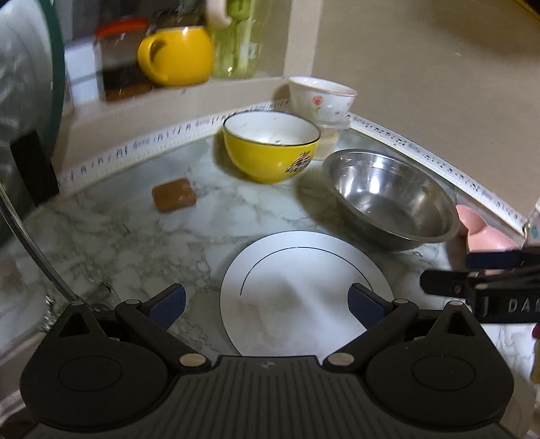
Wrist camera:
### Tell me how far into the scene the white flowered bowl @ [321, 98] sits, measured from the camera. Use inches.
Roughly 12.8 inches.

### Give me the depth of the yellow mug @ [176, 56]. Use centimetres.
That's 24.9 centimetres.

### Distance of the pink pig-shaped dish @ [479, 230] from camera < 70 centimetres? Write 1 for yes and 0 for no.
1

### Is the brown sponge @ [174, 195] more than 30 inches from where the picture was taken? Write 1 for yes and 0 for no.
0

